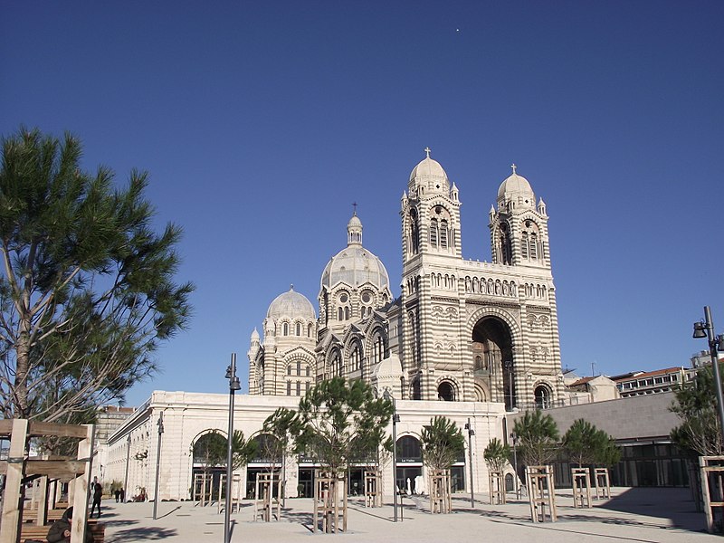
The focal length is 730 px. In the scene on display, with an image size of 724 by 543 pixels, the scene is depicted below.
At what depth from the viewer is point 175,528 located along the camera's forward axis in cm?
2756

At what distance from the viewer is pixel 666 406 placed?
4691 centimetres

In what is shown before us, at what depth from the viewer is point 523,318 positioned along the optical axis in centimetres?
7100

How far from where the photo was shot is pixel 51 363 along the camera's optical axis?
60.1ft

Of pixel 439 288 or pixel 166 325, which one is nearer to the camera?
pixel 166 325

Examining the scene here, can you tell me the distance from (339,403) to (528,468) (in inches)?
387

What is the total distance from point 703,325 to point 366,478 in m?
24.6

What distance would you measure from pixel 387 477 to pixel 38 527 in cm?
3924

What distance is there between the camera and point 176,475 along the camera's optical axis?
4897cm

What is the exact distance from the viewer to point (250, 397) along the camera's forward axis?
53625mm

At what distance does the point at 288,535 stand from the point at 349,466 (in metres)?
12.6

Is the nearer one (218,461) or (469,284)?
(218,461)

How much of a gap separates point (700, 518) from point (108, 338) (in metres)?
23.6

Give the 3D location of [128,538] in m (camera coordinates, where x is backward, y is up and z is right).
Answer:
(-22.97, -8.47, -7.38)

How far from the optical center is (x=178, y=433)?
4978cm

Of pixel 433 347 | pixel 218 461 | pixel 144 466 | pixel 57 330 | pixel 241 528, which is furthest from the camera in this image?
pixel 433 347

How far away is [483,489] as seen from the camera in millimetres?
57656

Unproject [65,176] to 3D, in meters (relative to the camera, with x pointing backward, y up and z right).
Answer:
(-16.44, 2.14, -6.72)

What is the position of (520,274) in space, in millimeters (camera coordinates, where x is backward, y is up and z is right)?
(-72812, -318, 15951)

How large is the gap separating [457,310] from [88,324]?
5306cm

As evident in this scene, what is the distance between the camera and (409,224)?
72.8 m

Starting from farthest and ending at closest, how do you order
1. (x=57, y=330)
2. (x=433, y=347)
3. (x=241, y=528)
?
(x=433, y=347)
(x=241, y=528)
(x=57, y=330)
